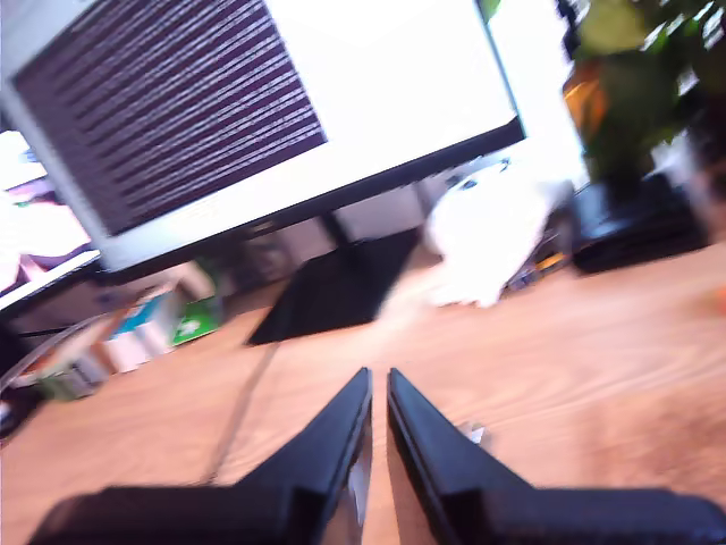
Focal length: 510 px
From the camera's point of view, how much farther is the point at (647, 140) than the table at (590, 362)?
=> The point at (647, 140) is farther by 9.9 centimeters.
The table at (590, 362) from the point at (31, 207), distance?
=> Just about 72.9 centimeters.
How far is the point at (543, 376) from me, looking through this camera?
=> Maybe 33.3 centimeters.
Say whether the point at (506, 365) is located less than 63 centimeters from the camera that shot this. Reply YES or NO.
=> YES.
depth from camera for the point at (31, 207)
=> 71.0 centimeters from the camera.
